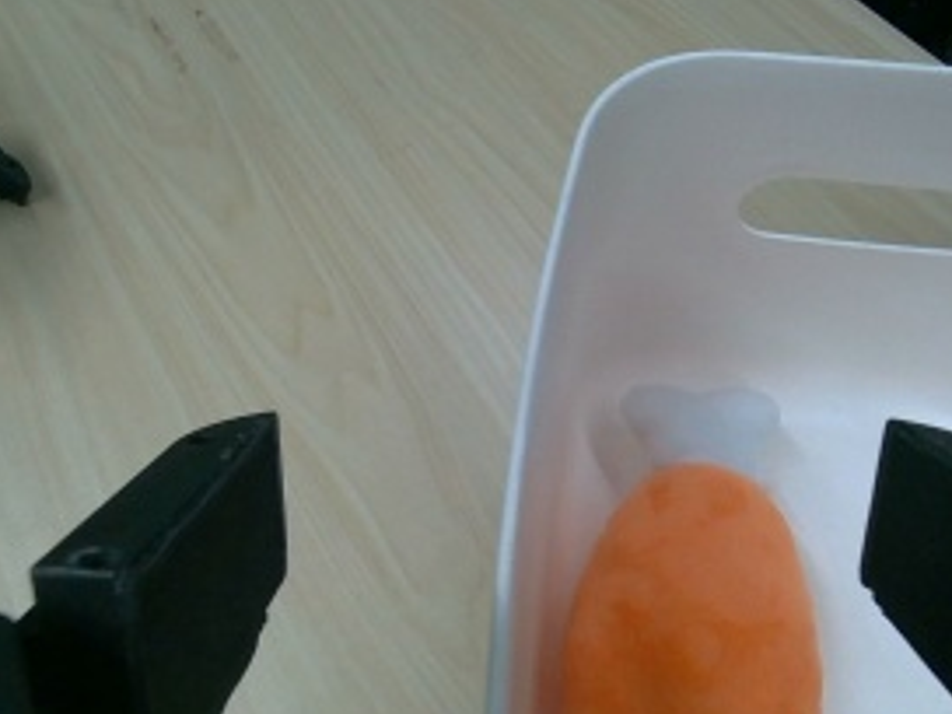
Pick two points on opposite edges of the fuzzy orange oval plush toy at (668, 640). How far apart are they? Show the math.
Actual size ≈ 8.0 cm
Edges: (565, 640), (817, 640)
Size in pixels = 817 - 565 = 252 px
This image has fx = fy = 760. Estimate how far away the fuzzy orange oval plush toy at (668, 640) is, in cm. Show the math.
Depth = focal length · actual size / size in pixels = 760 · 8.0 / 252 = 24.1 cm
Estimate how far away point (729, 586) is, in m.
0.240
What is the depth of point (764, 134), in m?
0.196
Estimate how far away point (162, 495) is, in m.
0.075
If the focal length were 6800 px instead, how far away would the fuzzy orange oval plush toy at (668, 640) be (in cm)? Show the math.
Depth = focal length · actual size / size in pixels = 6800 · 8.0 / 252 = 215.9 cm
